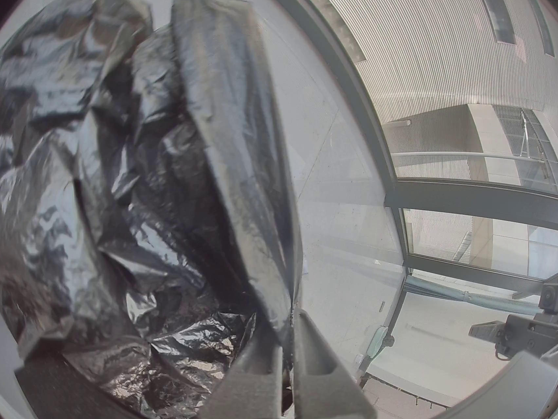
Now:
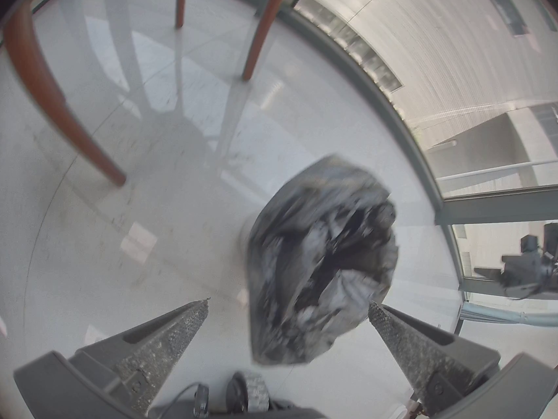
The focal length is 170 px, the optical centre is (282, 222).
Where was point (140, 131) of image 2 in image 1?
out of view
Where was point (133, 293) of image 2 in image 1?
out of view
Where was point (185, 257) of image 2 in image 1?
out of view
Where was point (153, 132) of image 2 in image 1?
out of view
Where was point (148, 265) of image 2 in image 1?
out of view
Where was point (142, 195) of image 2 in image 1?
out of view
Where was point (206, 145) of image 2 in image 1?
out of view
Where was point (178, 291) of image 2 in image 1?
out of view
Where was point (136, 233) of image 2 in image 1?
out of view
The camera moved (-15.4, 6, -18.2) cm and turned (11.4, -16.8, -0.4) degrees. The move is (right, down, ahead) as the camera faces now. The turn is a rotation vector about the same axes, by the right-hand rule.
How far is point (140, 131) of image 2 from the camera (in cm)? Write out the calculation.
Same point in image 1: out of view, so can't triangulate
Depth ~ 28.9 cm
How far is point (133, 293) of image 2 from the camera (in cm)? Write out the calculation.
Same point in image 1: out of view, so can't triangulate
Depth ~ 28.1 cm
